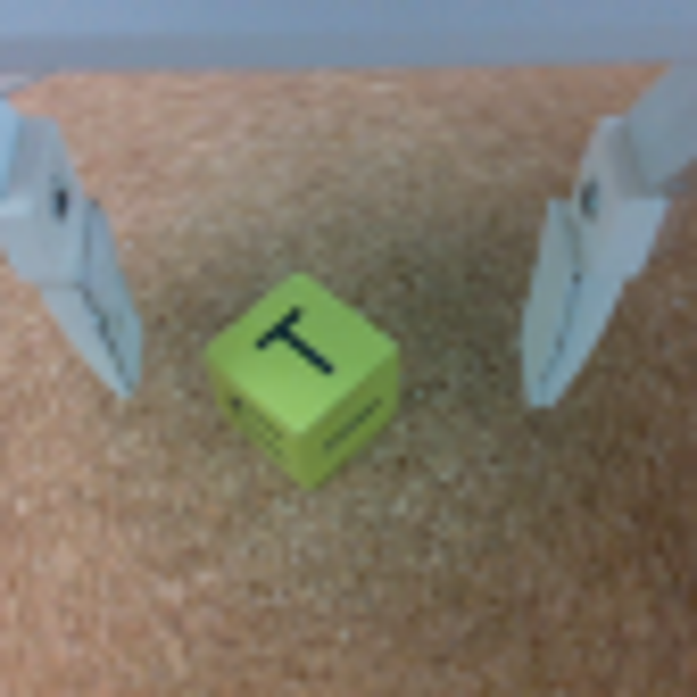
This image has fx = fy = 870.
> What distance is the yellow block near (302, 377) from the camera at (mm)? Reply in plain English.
In camera coordinates, the yellow block near (302, 377) has a depth of 205 millimeters.
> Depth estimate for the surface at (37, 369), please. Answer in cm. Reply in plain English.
The surface at (37, 369) is at a depth of 24.7 centimeters.
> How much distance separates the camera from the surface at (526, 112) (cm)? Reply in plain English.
Looking through the camera, the surface at (526, 112) is about 30.4 centimeters away.
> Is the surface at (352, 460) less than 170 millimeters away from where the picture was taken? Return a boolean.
false
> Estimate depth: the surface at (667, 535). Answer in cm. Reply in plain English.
The estimated depth of the surface at (667, 535) from the camera is 22.0 centimeters.
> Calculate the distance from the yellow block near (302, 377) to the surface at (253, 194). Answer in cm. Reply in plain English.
The distance of the yellow block near (302, 377) from the surface at (253, 194) is about 10.0 centimeters.
